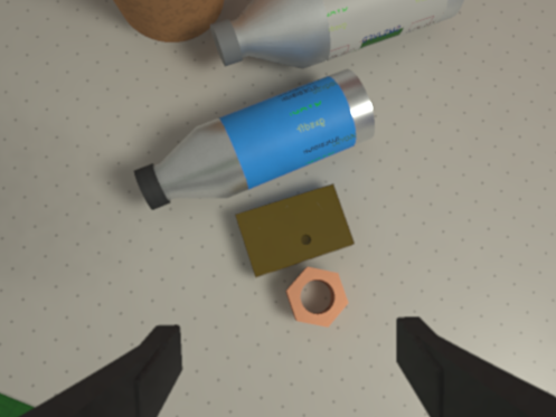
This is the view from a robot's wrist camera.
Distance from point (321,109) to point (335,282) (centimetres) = 12.0
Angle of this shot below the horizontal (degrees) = 79
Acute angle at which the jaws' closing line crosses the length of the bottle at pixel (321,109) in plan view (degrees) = 22
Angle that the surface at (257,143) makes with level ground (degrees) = 15
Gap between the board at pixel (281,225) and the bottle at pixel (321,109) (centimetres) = 1.3
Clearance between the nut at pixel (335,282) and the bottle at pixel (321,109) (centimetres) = 6.7
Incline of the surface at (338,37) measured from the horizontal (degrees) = 64
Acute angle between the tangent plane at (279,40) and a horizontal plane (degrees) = 57
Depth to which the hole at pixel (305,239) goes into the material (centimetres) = 0.5
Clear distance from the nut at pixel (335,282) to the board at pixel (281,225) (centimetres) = 0.5
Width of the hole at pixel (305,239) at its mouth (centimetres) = 0.8
